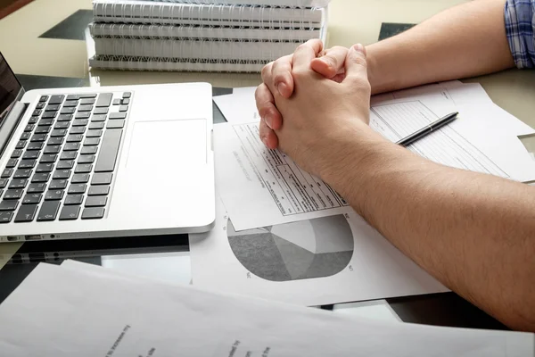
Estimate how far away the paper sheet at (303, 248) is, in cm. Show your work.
Opposite edges: (190, 262), (448, 290)
True size across the view ≈ 26.7 cm
Size in pixels = √((448 − 190)² + (290 − 262)²) = 260 px
Focal length ≈ 480 px
Depth = focal length × true size / size in pixels = 480 × 26.7 / 260 = 49.3 cm
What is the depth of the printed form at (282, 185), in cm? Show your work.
Opposite edges: (223, 205), (348, 206)
True size across the view ≈ 15.8 cm
Size in pixels = √((348 − 223)² + (206 − 205)²) = 125 px
Depth = focal length × true size / size in pixels = 480 × 15.8 / 125 = 60.7 cm
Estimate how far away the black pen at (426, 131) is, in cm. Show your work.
Opposite edges: (399, 145), (458, 113)
True size across the view ≈ 9.7 cm
Size in pixels = √((458 − 399)² + (145 − 113)²) = 67 px
Depth = focal length × true size / size in pixels = 480 × 9.7 / 67 = 69.5 cm
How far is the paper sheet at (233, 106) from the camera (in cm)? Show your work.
Opposite edges: (213, 100), (255, 100)
True size across the view ≈ 6.9 cm
Size in pixels = 255 − 213 = 42 px
Depth = focal length × true size / size in pixels = 480 × 6.9 / 42 = 78.9 cm
